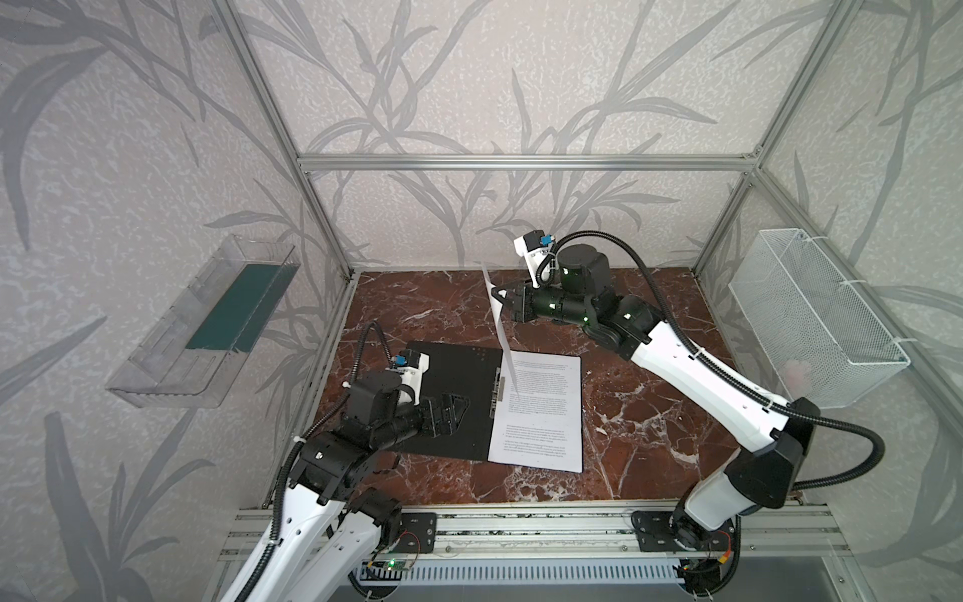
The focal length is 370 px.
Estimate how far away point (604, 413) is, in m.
0.924
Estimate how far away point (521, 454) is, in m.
0.852
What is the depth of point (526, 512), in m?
0.791
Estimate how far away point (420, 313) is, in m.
1.127
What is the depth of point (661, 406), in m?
0.937
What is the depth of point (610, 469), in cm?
84.1
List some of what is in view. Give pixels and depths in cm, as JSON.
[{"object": "aluminium cage frame", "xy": [412, 515], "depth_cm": 76.8}]
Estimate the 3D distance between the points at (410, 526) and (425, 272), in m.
0.746
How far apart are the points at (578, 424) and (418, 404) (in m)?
0.445
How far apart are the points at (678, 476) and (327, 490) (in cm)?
73.7
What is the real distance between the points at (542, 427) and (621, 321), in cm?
48.1
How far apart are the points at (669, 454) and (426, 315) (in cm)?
74.8
